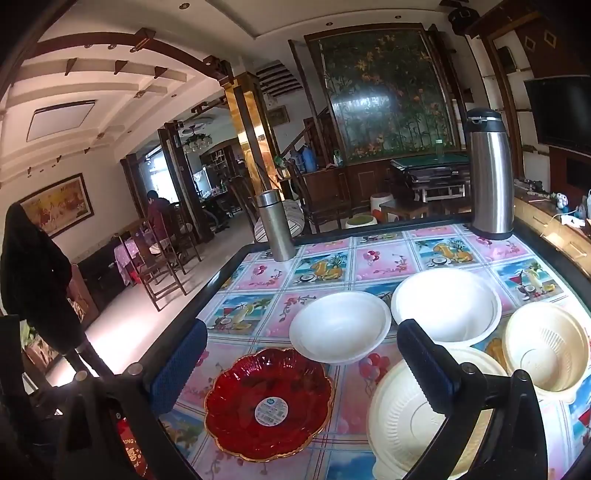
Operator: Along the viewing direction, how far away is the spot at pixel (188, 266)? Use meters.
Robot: The spot at pixel (188, 266) sits about 3.227 m away.
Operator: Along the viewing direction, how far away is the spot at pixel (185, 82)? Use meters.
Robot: The spot at pixel (185, 82) sits about 2.460 m away.
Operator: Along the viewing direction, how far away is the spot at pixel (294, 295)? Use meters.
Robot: The spot at pixel (294, 295) sits about 0.447 m away.
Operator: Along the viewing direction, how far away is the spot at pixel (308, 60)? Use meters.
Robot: The spot at pixel (308, 60) sits about 2.790 m away.
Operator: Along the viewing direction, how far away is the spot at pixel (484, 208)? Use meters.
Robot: The spot at pixel (484, 208) sits about 0.398 m away.
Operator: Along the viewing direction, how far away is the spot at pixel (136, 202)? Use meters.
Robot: The spot at pixel (136, 202) sits about 4.152 m away.
